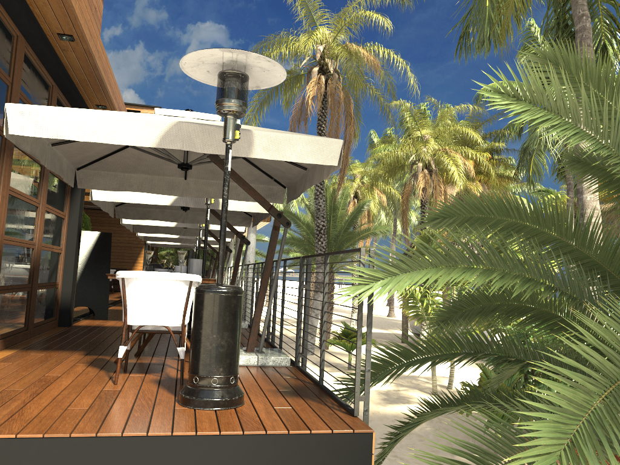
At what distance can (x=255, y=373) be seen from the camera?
440 centimetres

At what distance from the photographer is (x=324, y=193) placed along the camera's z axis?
741 inches

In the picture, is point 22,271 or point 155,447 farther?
point 22,271

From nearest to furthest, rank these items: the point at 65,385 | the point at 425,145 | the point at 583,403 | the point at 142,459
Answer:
the point at 583,403 < the point at 142,459 < the point at 65,385 < the point at 425,145

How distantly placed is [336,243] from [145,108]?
29.5 ft

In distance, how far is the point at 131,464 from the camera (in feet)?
8.55

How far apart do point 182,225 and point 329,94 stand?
10050 mm

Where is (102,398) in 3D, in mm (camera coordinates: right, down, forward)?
(-1271, 1078, 3281)

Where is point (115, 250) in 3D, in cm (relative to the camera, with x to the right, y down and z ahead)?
(-720, 104, 1993)

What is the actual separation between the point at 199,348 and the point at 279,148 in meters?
1.60

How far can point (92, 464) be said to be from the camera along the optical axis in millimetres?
2568

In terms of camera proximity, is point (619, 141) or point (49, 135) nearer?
point (619, 141)

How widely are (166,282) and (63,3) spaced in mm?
2582

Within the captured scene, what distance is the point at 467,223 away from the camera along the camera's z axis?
4.36m

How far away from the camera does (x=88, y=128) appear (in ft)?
12.3

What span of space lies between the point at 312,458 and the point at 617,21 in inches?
483

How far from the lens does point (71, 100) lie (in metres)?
6.66

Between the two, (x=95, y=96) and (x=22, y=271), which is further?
(x=95, y=96)

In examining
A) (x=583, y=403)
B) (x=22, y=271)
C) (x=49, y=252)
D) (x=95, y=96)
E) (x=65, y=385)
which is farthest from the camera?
(x=95, y=96)

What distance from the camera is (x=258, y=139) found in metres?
4.00

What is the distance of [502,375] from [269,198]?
3.17m

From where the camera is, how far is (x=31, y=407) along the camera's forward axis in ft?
9.81

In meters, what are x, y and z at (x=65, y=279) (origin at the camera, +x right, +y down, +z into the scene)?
(-3.25, 0.76, 7.13)
